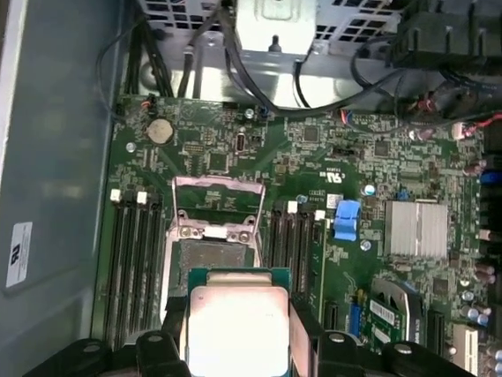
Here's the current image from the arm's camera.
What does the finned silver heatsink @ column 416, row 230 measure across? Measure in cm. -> 4.5
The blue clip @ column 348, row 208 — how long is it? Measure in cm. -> 3.0
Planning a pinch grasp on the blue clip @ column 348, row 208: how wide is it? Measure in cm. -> 1.7
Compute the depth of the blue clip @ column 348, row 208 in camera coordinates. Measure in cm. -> 27.5
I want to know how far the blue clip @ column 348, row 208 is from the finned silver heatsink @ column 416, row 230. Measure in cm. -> 5.4
